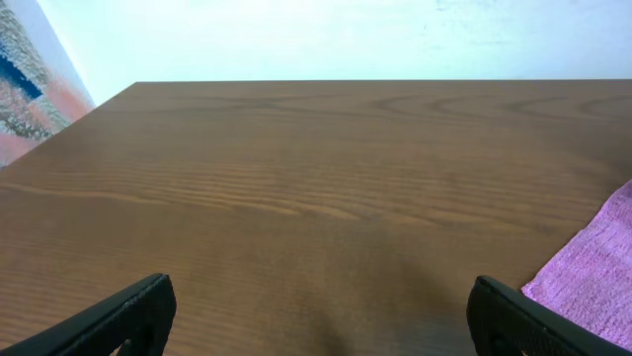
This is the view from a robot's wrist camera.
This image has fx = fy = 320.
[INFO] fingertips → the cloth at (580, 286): 26.1 cm
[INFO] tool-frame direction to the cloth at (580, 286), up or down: down
